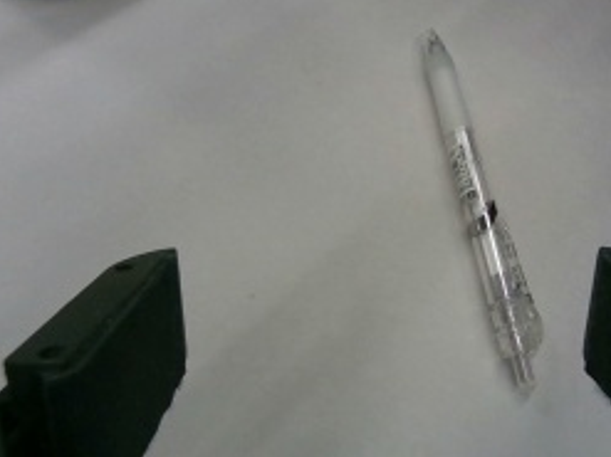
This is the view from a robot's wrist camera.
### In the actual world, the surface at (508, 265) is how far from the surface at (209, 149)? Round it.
4 inches.

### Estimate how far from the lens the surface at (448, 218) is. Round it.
8 inches.

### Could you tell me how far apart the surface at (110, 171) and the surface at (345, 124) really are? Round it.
3 inches.

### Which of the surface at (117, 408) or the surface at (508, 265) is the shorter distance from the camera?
The surface at (117, 408).

